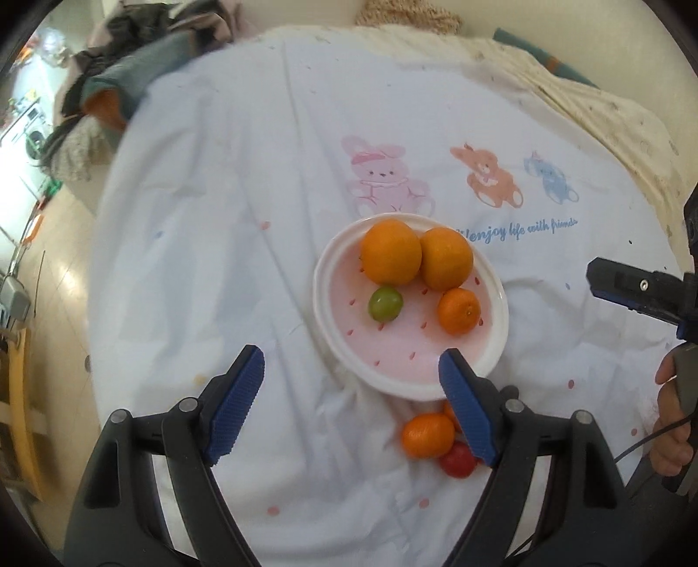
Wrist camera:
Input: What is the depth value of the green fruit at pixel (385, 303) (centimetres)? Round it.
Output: The camera is 24 centimetres from the green fruit at pixel (385, 303).
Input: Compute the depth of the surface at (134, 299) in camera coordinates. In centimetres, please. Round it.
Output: It's 21 centimetres away.
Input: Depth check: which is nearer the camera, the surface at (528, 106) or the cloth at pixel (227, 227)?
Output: Closer: the cloth at pixel (227, 227)
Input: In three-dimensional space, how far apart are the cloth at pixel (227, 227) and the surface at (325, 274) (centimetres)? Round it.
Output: I get 12 centimetres.
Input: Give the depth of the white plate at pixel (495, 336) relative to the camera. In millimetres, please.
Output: Looks like 235 millimetres.
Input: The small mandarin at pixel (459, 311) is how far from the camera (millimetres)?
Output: I'd estimate 231 millimetres.
